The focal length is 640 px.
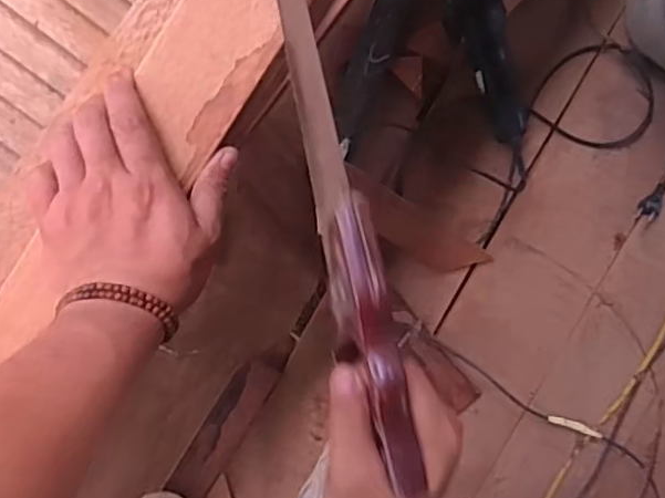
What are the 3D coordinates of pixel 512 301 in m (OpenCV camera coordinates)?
(0.290, 0.083, 1.007)

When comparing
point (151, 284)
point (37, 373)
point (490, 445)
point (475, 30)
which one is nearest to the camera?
point (37, 373)

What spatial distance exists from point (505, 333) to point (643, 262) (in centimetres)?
25.2

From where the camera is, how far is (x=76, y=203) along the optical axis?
0.384 metres

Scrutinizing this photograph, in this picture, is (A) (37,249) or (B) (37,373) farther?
(A) (37,249)

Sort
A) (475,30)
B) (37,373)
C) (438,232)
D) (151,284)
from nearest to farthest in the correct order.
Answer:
1. (37,373)
2. (151,284)
3. (475,30)
4. (438,232)

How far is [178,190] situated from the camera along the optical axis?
0.396 m

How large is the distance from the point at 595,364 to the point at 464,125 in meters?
0.459

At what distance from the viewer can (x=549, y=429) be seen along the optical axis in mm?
1042

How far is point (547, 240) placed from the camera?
975 mm

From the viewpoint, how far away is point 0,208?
0.442 metres

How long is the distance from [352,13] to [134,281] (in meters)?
0.602

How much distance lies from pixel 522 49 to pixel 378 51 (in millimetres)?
216

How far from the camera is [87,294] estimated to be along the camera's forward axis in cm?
37.9

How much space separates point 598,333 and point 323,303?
0.445m

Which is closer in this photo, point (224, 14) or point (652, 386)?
point (224, 14)

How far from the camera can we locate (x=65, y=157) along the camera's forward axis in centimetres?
38.8

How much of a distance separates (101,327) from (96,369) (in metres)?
0.030

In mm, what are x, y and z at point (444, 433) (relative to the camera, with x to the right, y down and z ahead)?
(62, 101, 353)

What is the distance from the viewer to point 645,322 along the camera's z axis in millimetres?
1016

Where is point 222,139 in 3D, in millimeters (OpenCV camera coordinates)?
(-70, -70, 411)

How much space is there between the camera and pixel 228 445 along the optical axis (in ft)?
3.360

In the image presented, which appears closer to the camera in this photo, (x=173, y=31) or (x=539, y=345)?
(x=173, y=31)
